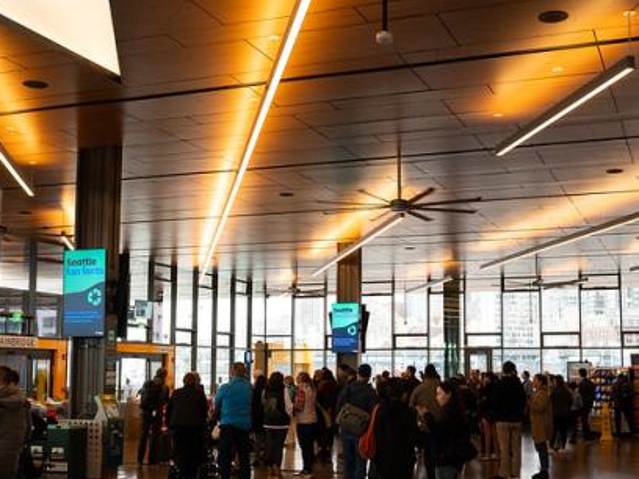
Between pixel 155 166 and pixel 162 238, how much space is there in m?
6.92

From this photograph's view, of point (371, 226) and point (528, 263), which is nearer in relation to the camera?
point (371, 226)

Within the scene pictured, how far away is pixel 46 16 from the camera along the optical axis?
29.4ft

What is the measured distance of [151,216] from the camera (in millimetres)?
18002

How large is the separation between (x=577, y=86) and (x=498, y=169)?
3723mm

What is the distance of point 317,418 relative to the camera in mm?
13088

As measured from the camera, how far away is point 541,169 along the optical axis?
45.7 feet

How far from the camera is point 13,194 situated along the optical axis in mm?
16361

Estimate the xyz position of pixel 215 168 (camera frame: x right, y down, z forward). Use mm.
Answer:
(-1528, -1045, 14092)

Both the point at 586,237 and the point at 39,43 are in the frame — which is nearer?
the point at 39,43

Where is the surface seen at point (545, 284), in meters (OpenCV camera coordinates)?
(5.96, 1.17, 24.84)

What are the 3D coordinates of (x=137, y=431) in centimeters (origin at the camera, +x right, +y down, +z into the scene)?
(-298, 313, 1552)

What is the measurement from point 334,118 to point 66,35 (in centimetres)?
341

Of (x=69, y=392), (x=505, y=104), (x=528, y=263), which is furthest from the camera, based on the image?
(x=528, y=263)

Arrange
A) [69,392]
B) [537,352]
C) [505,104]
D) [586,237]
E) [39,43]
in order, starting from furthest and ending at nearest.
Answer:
1. [537,352]
2. [586,237]
3. [69,392]
4. [505,104]
5. [39,43]

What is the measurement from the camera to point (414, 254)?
74.0 ft

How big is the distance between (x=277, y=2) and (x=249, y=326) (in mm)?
21989

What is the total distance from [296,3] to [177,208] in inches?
420

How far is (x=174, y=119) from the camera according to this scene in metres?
11.5

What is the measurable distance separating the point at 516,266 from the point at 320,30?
669 inches

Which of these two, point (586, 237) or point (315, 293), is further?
point (315, 293)

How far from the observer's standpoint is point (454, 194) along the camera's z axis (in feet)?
52.0

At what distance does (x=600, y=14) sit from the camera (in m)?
8.22
